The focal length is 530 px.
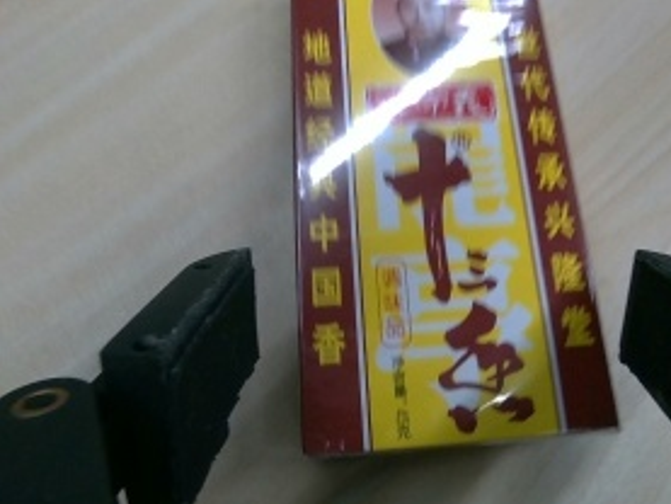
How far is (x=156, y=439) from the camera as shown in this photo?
0.067 meters

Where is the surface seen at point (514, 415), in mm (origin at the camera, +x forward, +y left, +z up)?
(97, -34, -31)

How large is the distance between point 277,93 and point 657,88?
0.358 ft

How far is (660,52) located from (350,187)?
11.0cm

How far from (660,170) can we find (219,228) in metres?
0.119

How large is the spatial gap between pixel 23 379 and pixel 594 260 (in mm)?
139

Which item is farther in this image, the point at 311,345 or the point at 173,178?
the point at 173,178

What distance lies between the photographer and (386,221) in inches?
4.30

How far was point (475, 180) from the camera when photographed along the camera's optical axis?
110 millimetres

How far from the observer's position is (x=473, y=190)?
0.360 ft

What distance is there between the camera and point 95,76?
14.9 centimetres

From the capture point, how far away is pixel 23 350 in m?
0.129

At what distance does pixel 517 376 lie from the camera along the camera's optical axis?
9.9 cm

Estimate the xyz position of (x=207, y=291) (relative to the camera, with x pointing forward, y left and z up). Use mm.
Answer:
(79, 18, -6)

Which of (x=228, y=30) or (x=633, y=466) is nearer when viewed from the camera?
(x=633, y=466)

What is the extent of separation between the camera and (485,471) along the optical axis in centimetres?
11.6

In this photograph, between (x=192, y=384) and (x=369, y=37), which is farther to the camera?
(x=369, y=37)
